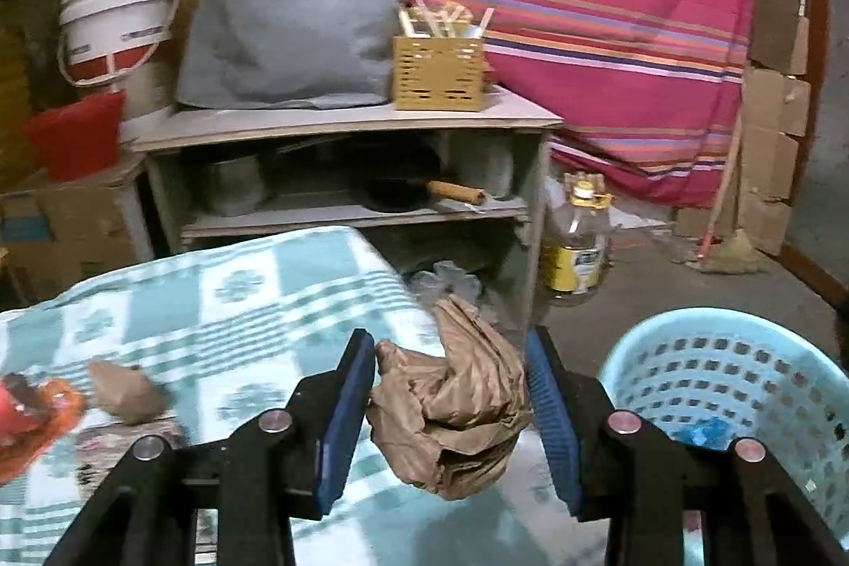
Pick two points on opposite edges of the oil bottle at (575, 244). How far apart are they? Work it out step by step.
Actual size ≈ 35.8 cm
Edges: (566, 303), (586, 173)
Size in the image = √((586 − 566)² + (303 − 173)²) = 132 px
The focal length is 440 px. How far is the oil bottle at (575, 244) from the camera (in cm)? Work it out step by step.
Depth = focal length × actual size / size in the image = 440 × 35.8 / 132 = 119.3 cm
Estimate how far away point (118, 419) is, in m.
0.217
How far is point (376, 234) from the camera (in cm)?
103.4
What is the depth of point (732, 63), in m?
1.221
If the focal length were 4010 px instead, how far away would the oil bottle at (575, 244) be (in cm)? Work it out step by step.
Depth = focal length × actual size / size in the image = 4010 × 35.8 / 132 = 1087.6 cm
